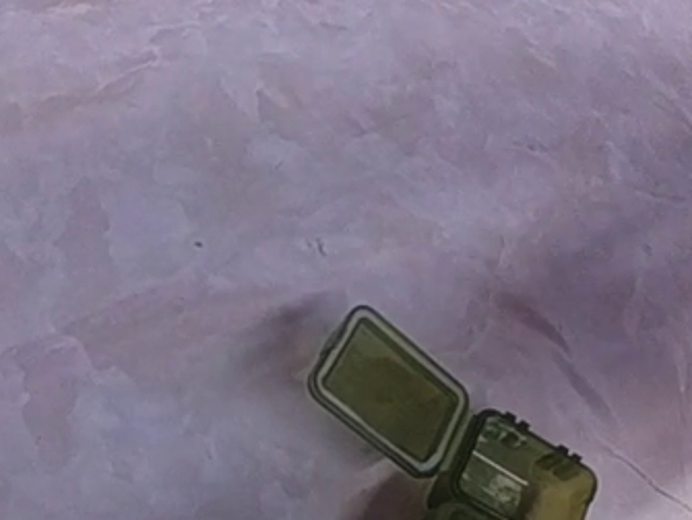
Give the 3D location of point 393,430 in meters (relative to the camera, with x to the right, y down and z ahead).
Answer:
(0.011, 0.041, 0.172)

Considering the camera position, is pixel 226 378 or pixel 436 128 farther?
pixel 436 128

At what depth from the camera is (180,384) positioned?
0.598 ft

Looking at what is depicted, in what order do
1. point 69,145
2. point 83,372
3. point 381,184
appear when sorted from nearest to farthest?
1. point 83,372
2. point 69,145
3. point 381,184

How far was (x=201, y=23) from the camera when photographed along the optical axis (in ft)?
0.838

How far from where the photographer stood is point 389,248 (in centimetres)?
23.0

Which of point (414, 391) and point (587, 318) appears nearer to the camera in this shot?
point (414, 391)

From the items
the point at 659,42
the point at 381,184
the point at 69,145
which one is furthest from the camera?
the point at 659,42

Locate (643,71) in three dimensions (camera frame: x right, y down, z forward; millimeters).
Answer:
(154, -102, 354)

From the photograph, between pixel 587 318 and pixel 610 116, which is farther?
pixel 610 116

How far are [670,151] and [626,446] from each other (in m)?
0.164

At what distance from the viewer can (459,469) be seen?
0.572ft

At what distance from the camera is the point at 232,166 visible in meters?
0.225

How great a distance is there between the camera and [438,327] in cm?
22.0

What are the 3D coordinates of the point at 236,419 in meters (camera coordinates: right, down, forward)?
(-0.028, 0.041, 0.183)

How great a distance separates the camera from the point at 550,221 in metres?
0.263

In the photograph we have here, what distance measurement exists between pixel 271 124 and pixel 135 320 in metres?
0.086

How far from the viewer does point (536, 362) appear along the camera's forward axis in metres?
0.227

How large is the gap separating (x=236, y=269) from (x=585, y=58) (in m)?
0.222

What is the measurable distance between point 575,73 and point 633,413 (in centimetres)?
17.0

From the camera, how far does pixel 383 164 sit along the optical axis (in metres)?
0.248

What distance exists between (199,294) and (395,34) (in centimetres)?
15.0

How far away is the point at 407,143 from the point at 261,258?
0.254ft
